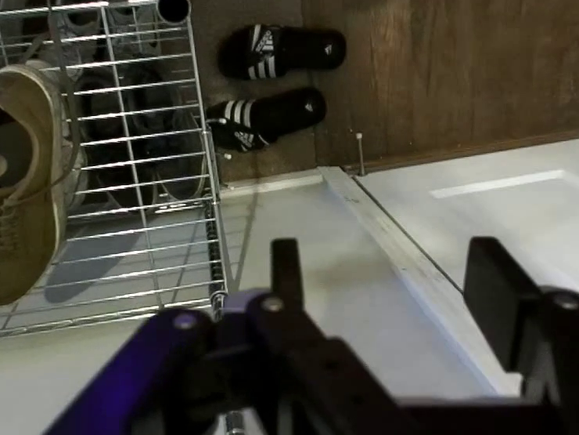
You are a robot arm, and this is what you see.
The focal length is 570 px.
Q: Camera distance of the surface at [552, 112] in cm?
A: 103.4 centimeters
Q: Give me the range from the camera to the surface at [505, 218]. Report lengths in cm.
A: 82.8 centimeters
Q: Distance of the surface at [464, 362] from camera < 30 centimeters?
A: no
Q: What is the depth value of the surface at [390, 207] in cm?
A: 88.1 centimeters
